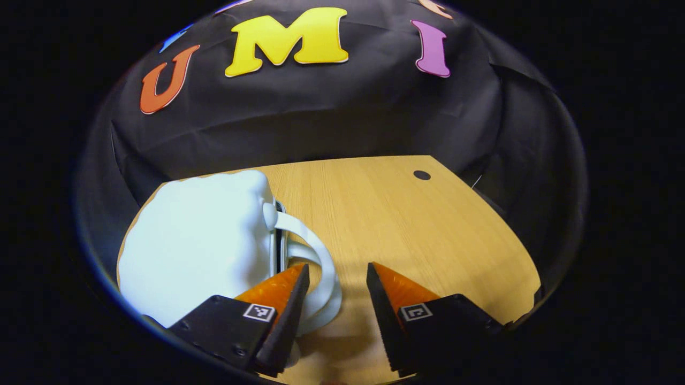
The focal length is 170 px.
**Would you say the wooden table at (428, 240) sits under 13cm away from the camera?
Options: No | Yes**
No

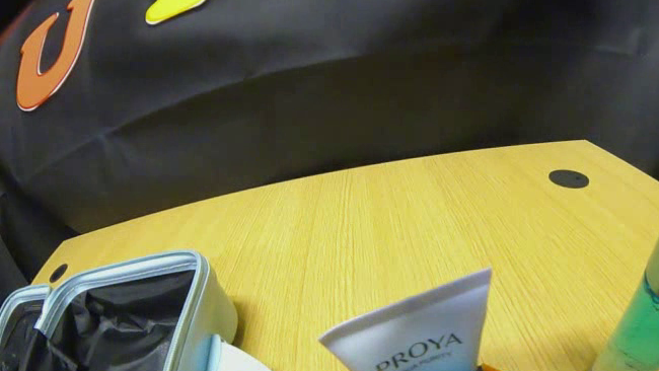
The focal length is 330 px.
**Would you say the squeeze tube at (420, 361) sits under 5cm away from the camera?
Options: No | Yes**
No

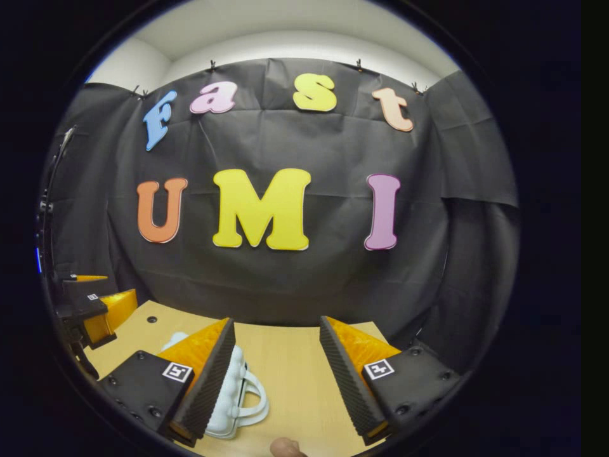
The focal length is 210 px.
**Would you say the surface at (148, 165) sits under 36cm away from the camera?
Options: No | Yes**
No

